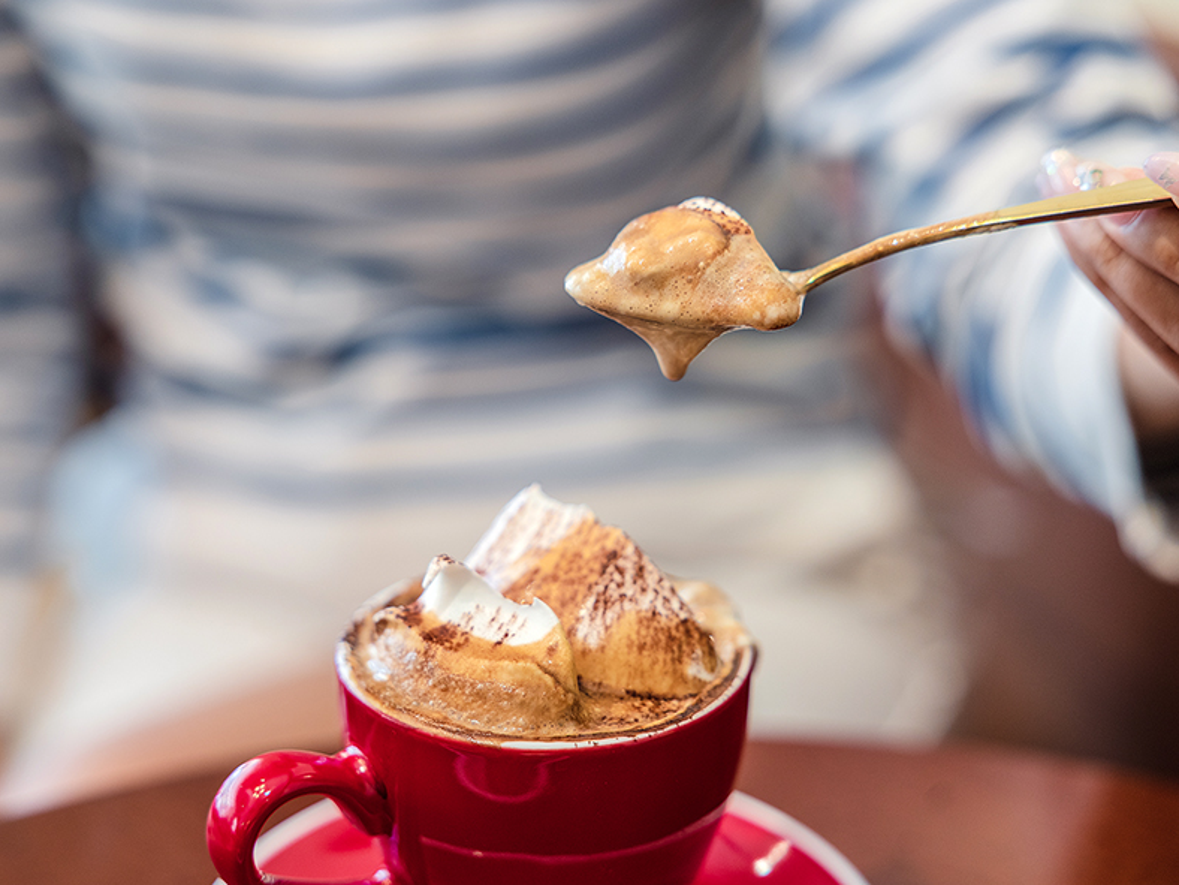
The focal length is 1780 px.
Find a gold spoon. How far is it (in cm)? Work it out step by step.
Location: (994, 223)
Endpoints: (787, 274), (1161, 187)
Size in the image = √((1161 − 787)² + (274 − 187)²) = 384 px
Real size ≈ 7.9 cm
Depth = focal length × real size ÷ size in the image = 1780 × 7.9 ÷ 384 = 36.6 cm
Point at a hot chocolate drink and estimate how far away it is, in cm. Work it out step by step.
Location: (546, 635)
Endpoints: (343, 644), (744, 632)
Size in the image = √((744 − 343)² + (644 − 632)²) = 401 px
Real size ≈ 8.3 cm
Depth = focal length × real size ÷ size in the image = 1780 × 8.3 ÷ 401 = 36.8 cm
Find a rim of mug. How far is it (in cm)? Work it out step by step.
Location: (527, 743)
Endpoints: (338, 677), (727, 701)
Size in the image = √((727 − 338)² + (701 − 677)²) = 390 px
Real size ≈ 8.1 cm
Depth = focal length × real size ÷ size in the image = 1780 × 8.1 ÷ 390 = 37.0 cm
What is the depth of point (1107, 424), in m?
0.495
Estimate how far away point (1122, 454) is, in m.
0.491
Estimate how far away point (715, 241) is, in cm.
38.4
